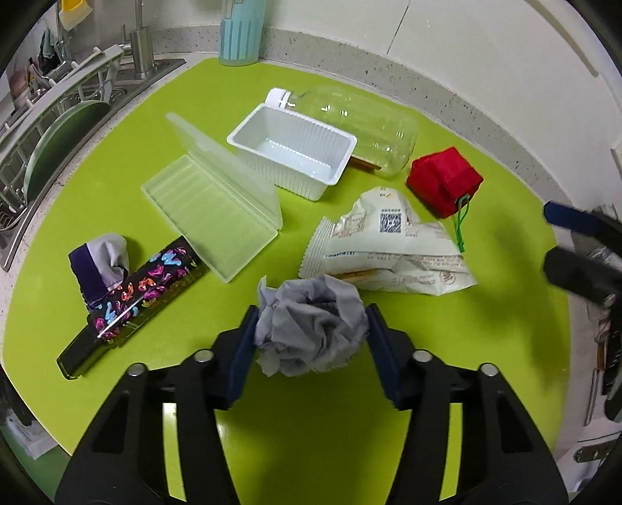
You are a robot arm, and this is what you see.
Tell me the distance from the camera to point (314, 133).
a) 16.8cm
b) 69.0cm
c) 34.0cm
a
The patterned dark wrapper @ (132, 299) is how far from the camera?
a) 5.4cm
b) 2.9cm
c) 10.0cm
c
Which one is less deep in the scene, point (371, 408) or the red pouch @ (443, 180)?
a) the red pouch @ (443, 180)
b) point (371, 408)
b
Is it the white plastic tray @ (291, 151) or the green mat @ (311, 427) that's closer to the camera?
a) the white plastic tray
b) the green mat
b
From the camera, how far is the crumpled grey paper ball @ (311, 324)?
a) 10.0cm
b) 20.9cm
a
